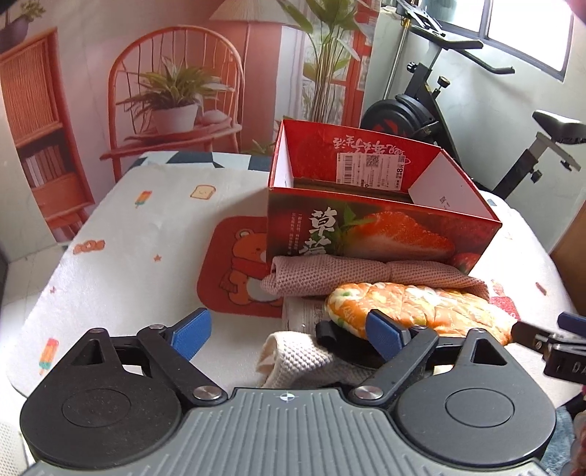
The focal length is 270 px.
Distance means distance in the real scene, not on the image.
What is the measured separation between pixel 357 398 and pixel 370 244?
273mm

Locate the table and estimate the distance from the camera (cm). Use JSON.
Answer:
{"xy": [121, 204], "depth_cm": 44.0}

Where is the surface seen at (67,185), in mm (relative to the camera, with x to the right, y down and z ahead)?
(-684, -191, 630)

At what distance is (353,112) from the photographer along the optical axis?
98.8 centimetres

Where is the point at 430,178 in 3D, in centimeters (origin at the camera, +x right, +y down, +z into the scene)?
(26.6, -12.8, 45.4)

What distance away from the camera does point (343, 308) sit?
223 mm

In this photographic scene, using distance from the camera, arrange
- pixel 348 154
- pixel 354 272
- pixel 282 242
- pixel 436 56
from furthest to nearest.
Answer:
pixel 436 56
pixel 348 154
pixel 282 242
pixel 354 272

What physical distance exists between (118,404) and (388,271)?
0.954ft

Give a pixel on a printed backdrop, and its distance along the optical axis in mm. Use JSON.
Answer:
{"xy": [91, 55], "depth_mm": 439}

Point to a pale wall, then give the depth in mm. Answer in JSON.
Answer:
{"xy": [487, 106], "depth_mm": 902}

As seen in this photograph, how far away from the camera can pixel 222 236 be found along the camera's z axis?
40.5cm

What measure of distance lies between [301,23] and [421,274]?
2.726ft

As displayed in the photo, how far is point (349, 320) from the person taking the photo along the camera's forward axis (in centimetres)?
21.2

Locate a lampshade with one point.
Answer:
(249,11)

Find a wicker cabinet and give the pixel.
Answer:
(33, 121)

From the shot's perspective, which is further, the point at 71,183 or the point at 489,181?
the point at 489,181

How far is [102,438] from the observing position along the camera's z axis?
0.036 metres

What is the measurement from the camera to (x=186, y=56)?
594 mm

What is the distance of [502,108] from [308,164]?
1.105 metres

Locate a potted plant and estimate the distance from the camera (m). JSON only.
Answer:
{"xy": [171, 98], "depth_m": 0.662}

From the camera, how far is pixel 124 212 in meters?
0.426

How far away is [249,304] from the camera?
12.80 inches

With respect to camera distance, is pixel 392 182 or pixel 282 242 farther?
pixel 392 182
